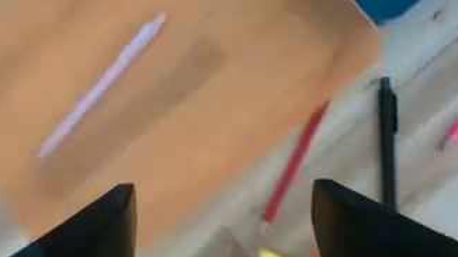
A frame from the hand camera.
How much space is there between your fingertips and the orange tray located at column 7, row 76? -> about 11.3 in
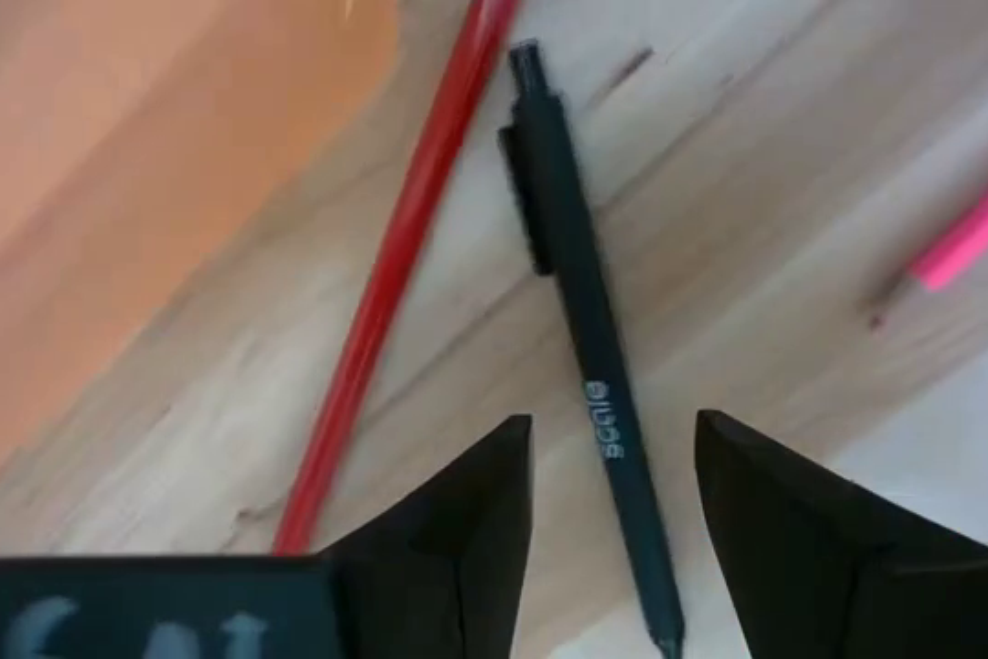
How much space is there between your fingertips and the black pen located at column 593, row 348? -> about 0.8 in
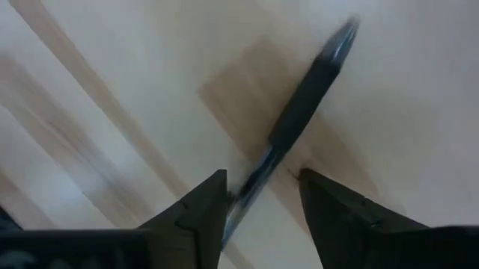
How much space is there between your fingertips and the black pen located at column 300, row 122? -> about 1.1 in
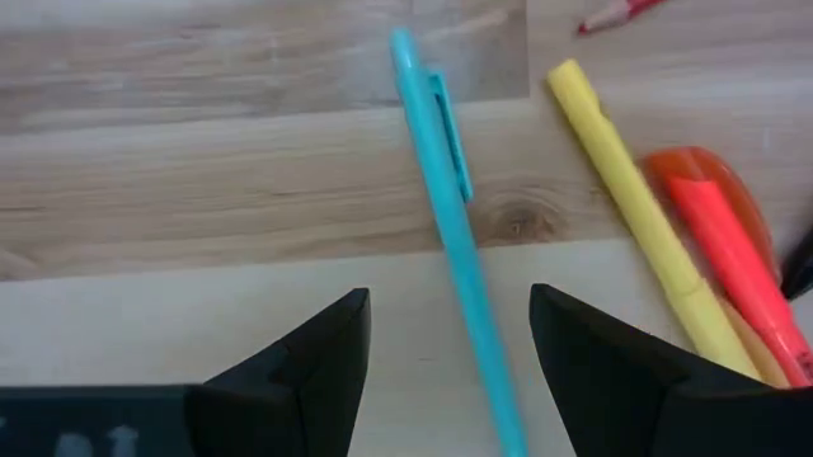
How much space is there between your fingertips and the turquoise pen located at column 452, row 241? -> about 0.8 in
